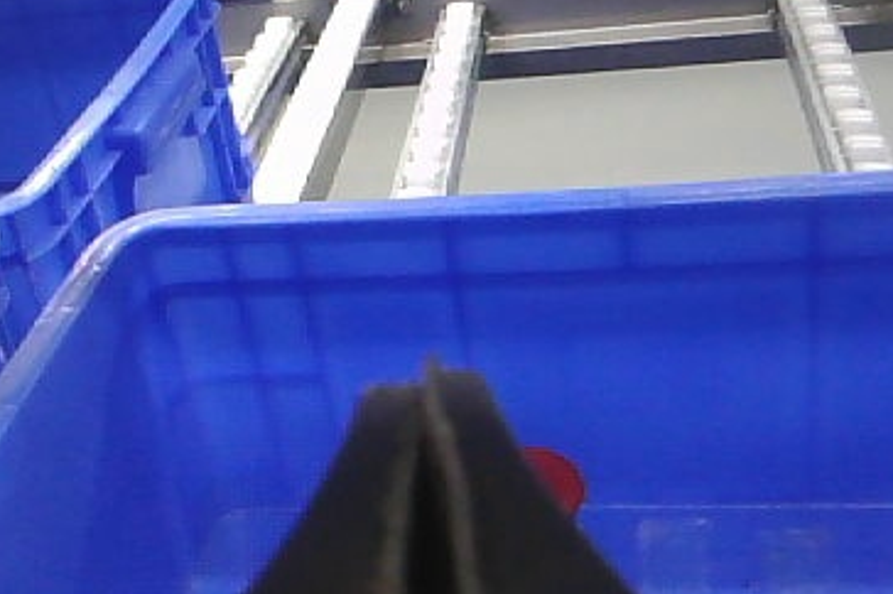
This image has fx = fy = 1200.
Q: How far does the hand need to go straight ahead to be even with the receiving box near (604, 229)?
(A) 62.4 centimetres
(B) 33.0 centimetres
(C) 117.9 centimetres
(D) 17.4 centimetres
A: B
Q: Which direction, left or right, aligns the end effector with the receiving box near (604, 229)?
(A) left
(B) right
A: B
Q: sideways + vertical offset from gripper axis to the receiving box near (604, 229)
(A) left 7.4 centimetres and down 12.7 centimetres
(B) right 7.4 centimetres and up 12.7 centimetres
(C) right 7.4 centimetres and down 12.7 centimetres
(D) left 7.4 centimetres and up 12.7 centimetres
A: C
